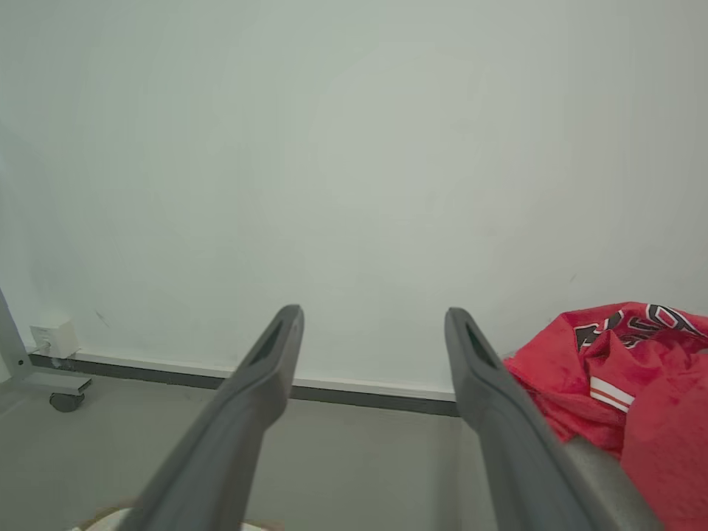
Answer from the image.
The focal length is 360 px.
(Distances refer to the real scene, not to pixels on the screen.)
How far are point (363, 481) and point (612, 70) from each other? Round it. 0.79 meters
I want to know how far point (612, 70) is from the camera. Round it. That's 0.52 meters.
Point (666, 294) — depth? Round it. It's roughly 0.60 meters from the lens.
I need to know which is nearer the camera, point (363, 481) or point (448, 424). Point (363, 481) is in front.
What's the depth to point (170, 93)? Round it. Its depth is about 0.69 meters.
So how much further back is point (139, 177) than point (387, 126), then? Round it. About 0.14 meters.
